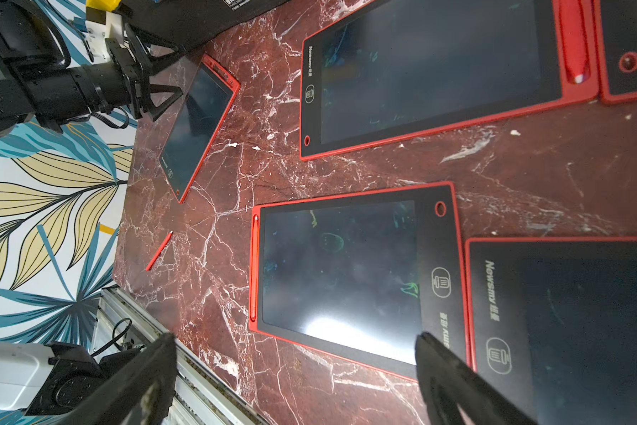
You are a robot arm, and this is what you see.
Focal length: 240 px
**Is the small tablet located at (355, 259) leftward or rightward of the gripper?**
The small tablet located at (355, 259)? right.

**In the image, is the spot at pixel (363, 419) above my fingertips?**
No.

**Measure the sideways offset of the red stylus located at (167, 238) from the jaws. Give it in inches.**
Maybe 9.4 in left.

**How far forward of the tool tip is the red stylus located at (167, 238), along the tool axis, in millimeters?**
Around 314 mm to go.

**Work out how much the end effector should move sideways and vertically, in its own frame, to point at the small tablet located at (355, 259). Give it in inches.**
In the gripper's frame, pointing the fingers straight at the small tablet located at (355, 259) calls for a shift of 2.2 in right and 2.1 in down.

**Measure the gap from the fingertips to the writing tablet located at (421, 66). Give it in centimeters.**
About 23.0 cm straight-line.

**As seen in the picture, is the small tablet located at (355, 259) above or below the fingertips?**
The small tablet located at (355, 259) appears above the fingertips in the picture.

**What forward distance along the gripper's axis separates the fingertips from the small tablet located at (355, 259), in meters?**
The small tablet located at (355, 259): 0.120 m.

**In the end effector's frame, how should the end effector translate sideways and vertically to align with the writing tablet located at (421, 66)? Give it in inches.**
It's 4.3 in right and 3.8 in up in the gripper's frame.

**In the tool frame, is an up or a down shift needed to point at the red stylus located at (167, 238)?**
In the gripper's own frame, pointing straight at the red stylus located at (167, 238) requires the gripper to move down.

